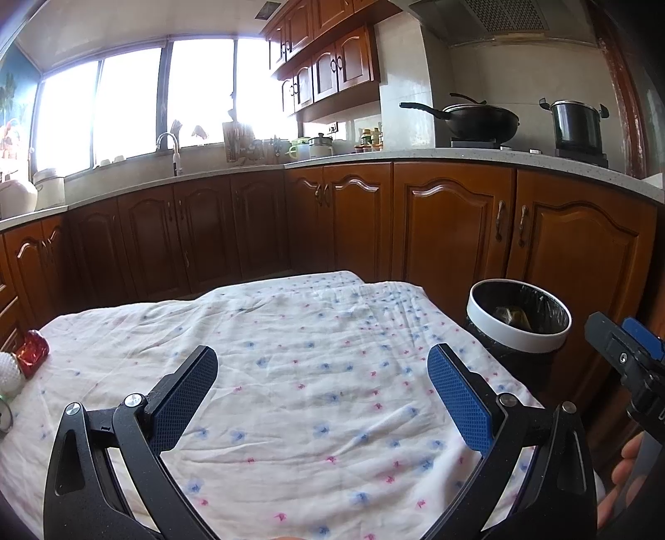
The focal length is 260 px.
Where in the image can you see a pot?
(575, 124)

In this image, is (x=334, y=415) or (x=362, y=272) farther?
(x=362, y=272)

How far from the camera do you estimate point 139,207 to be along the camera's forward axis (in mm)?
1150

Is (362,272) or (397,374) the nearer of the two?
(397,374)

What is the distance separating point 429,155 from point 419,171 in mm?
74

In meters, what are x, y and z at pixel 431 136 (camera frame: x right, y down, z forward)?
(0.497, -0.607, 0.951)

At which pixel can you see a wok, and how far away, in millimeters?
(478, 120), 659 millimeters

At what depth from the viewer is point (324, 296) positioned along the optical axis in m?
0.450

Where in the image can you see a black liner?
[519, 328]

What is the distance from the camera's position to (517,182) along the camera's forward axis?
0.491 metres

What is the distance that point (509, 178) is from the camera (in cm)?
50.0

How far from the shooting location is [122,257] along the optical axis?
115.7cm

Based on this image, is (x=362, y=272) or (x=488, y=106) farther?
(x=362, y=272)

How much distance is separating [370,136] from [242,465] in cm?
172.6

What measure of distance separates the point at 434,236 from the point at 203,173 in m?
1.263

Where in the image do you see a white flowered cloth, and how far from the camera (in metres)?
[316, 357], 0.305 metres

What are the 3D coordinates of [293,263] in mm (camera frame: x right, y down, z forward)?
(-181, -67, 1767)

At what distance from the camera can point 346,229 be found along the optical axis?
46.24 inches

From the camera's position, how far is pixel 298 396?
0.805ft

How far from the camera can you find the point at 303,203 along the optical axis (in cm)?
144.9

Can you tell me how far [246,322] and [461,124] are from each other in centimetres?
95.5

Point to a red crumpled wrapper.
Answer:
(34, 351)
